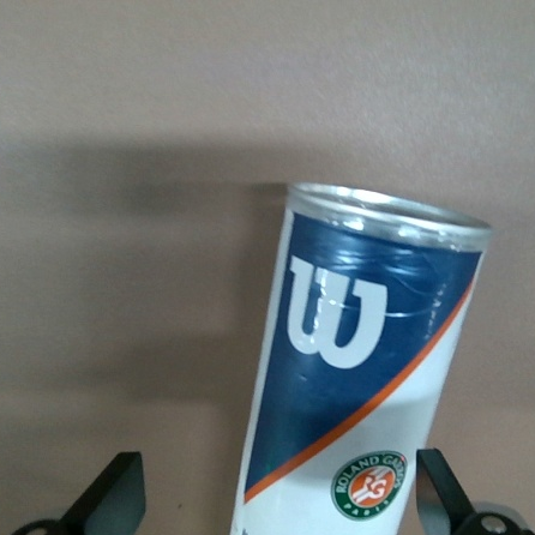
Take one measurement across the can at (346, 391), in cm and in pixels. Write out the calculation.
True size: about 6.7 cm
Opposite edges: (257, 375), (434, 407)
Size in pixels = sqrt((434 - 257)^2 + (407 - 375)^2) = 180 px
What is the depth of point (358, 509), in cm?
16.8
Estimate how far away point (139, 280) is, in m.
0.211
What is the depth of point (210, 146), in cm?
19.4
